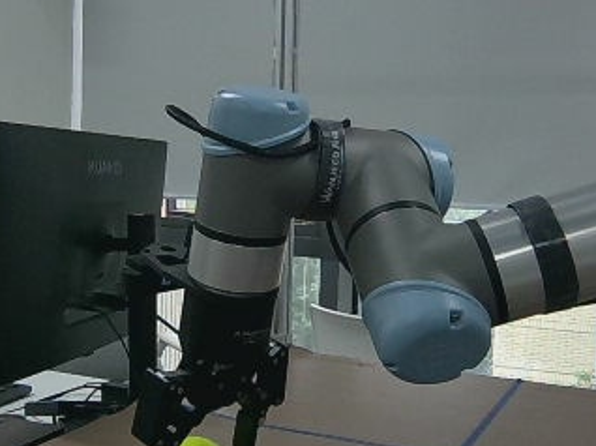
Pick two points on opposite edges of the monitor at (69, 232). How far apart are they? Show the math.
Real size: about 30.9 cm
Edge pixels: (59, 365), (77, 132)
Apparent size = sqrt((77 - 59)^2 + (365 - 132)^2) = 234 px
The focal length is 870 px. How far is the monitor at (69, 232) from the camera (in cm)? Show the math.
Depth = focal length * real size / apparent size = 870 * 30.9 / 234 = 114.9 cm
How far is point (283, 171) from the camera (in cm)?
60.1
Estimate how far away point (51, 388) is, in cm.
146.0
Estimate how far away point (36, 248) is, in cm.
107.1
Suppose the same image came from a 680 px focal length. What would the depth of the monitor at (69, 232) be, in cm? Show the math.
Depth = focal length * real size / apparent size = 680 * 30.9 / 234 = 89.8 cm
